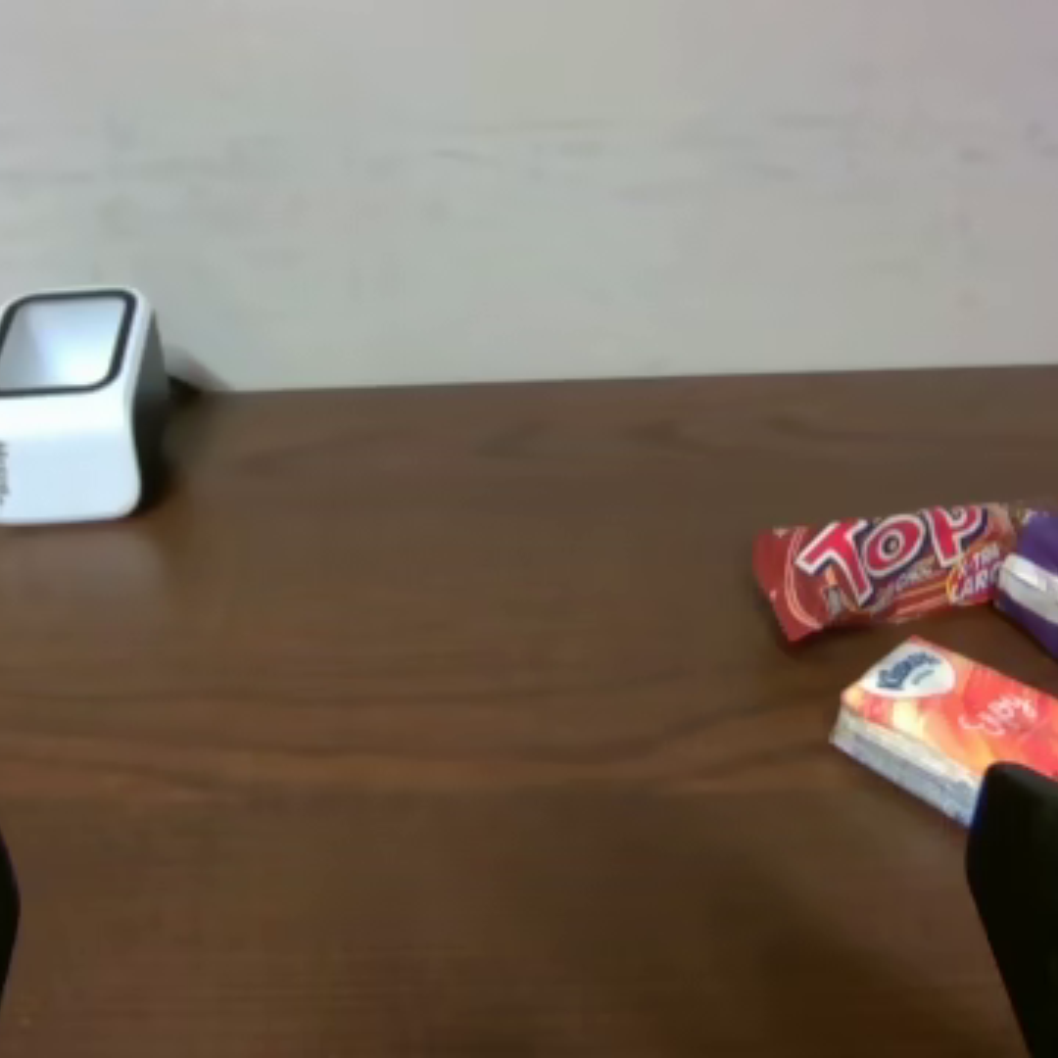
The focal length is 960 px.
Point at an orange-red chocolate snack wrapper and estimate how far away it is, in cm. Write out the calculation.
Location: (859, 571)
Edge pixels: (763, 588), (1012, 544)
Span in the image = √((1012 - 763)² + (588 - 544)²) = 253 px
True span ≈ 10.2 cm
Depth = focal length × true span / span in the image = 960 × 10.2 / 253 = 38.7 cm
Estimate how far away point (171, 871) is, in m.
0.30
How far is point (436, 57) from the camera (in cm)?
50.2
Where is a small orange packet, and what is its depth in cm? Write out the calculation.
Location: (936, 718)
Edge pixels: (943, 813), (1010, 679)
Span in the image = √((1010 - 943)² + (813 - 679)²) = 150 px
True span ≈ 5.0 cm
Depth = focal length × true span / span in the image = 960 × 5.0 / 150 = 32.0 cm
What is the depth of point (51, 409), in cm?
46.1
